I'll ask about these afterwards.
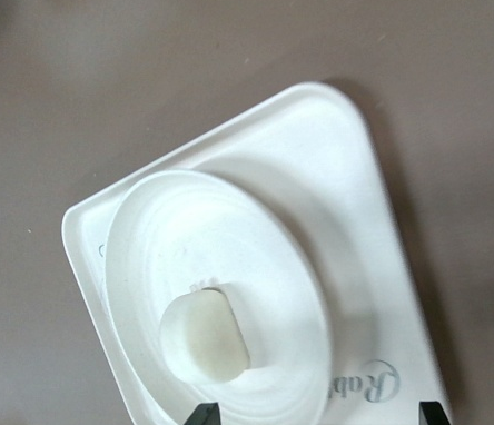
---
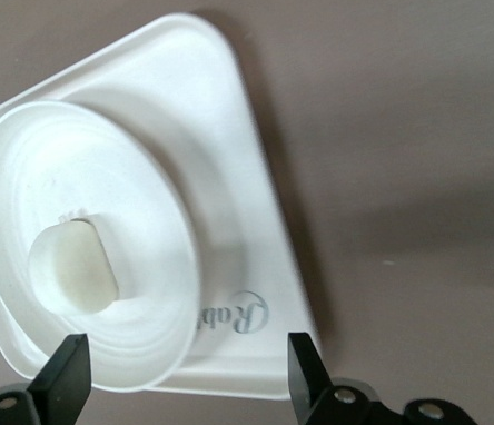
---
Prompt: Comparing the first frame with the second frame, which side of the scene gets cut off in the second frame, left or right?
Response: left

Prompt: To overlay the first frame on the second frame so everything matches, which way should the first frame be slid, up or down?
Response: up

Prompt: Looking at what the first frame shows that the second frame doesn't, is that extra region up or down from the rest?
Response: up

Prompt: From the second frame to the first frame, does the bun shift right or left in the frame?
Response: right

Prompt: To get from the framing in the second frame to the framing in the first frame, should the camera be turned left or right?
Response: left

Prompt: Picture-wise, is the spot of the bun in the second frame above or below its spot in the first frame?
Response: above

